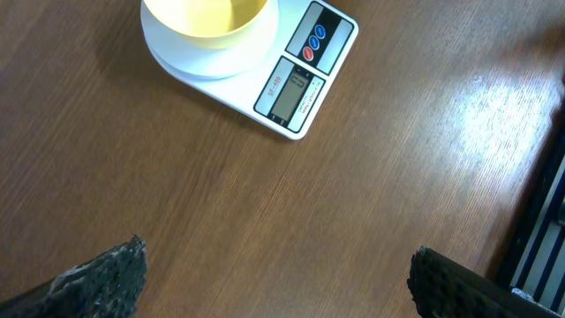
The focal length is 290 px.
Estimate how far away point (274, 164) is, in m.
0.318
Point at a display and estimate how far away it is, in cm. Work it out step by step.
Location: (297, 84)
Endpoints: (279, 116), (301, 75)
Apparent size = √((301 - 279)² + (116 - 75)²) = 47 px
True size ≈ 5.1 cm
Distance = focal length · true size / apparent size = 290 · 5.1 / 47 = 31.5 cm
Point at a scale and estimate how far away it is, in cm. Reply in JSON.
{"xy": [269, 75], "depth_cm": 30.5}
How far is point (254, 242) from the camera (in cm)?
30.9
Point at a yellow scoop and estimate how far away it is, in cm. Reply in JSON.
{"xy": [214, 21], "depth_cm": 29.0}
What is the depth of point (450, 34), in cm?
33.8
